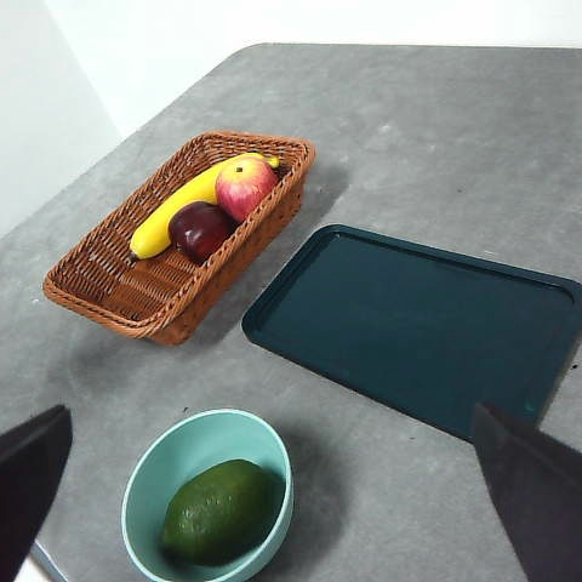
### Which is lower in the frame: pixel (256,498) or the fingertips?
pixel (256,498)

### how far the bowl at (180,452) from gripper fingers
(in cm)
31.5

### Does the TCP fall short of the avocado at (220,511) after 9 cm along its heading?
yes

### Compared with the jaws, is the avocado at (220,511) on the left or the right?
left

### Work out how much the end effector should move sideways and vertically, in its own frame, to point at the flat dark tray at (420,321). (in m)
0.127 right / 0.123 down

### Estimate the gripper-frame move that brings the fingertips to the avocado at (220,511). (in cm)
3.4 left / 19.4 down / 17.9 forward

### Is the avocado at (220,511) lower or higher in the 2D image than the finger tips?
lower

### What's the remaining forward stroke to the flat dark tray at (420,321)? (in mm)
322

